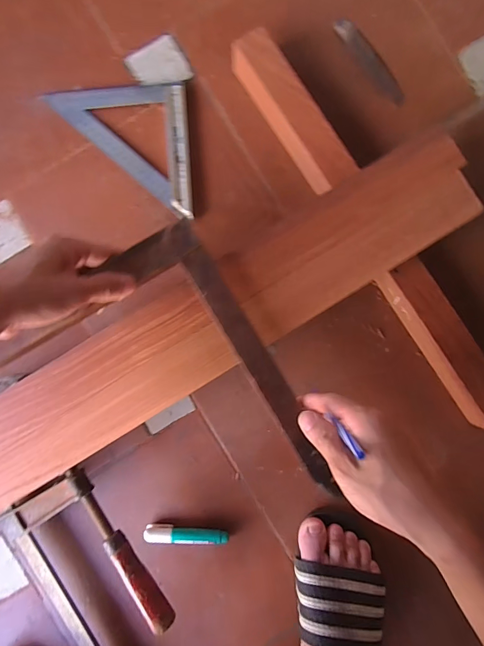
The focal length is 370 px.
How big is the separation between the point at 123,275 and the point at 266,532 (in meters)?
0.37

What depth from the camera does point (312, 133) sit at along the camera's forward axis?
438 millimetres

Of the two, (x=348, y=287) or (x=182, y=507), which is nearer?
(x=348, y=287)

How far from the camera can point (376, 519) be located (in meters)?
0.28

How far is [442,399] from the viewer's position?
0.49 meters

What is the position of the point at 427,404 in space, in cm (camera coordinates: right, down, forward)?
(24.3, 10.7, 48.9)

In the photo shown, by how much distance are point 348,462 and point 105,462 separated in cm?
33.2

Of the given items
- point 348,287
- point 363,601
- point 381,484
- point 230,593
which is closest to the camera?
point 381,484

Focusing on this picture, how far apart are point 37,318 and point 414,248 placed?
364mm

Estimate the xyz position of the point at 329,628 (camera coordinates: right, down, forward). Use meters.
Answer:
(0.097, 0.337, 0.411)

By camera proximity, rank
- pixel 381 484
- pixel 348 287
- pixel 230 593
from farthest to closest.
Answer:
pixel 230 593
pixel 348 287
pixel 381 484

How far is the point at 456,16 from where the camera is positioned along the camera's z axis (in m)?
0.49

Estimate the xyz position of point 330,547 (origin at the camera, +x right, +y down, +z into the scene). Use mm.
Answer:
(108, 274, 453)

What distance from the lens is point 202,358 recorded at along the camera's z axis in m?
0.39

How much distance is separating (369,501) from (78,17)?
65.7 cm

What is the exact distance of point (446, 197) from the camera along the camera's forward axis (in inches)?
15.15

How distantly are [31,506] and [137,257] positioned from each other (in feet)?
1.11

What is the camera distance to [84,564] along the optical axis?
481 mm

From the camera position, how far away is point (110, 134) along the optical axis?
49.5cm

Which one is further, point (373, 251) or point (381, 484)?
point (373, 251)

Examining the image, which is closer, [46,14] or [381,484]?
[381,484]

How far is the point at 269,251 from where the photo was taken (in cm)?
39.3

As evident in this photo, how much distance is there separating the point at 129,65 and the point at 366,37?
1.048 ft
